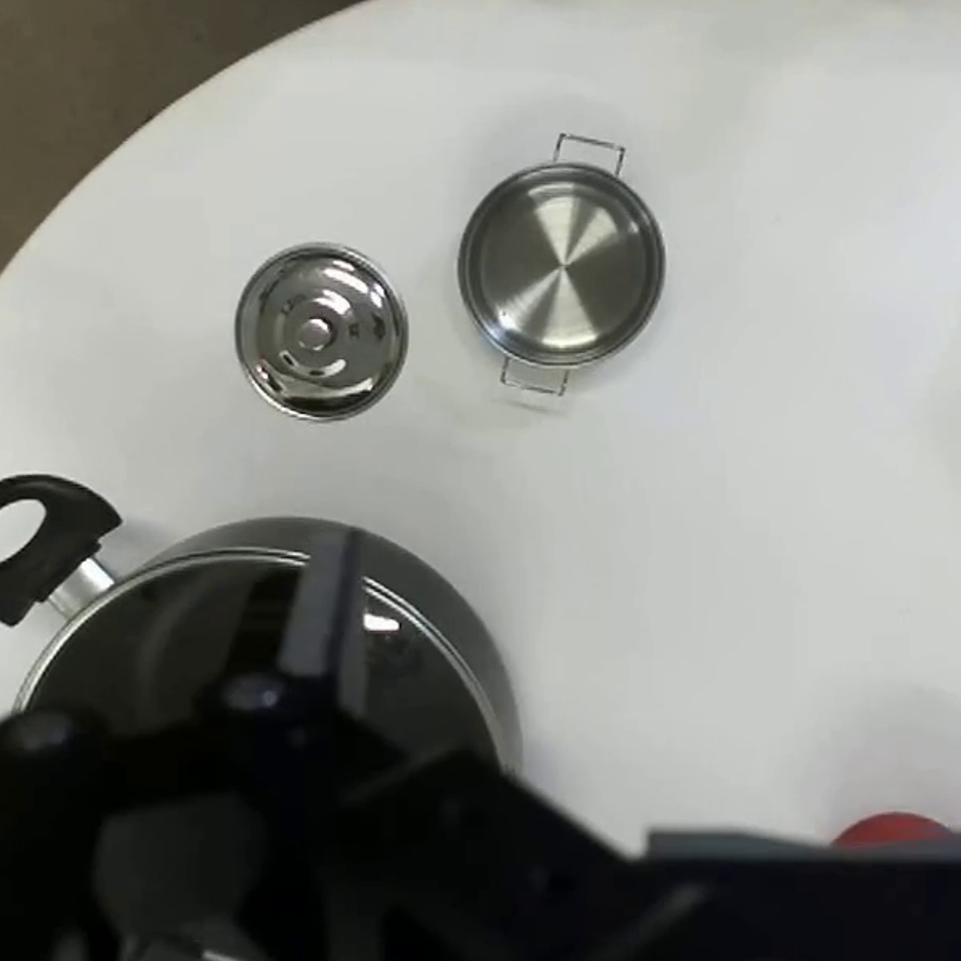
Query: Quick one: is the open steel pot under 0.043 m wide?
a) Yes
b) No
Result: b
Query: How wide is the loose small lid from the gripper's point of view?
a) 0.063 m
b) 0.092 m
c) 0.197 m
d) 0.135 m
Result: b
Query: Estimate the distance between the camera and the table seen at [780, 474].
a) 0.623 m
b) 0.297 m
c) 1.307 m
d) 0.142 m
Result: a
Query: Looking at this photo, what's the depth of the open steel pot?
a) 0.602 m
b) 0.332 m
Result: a
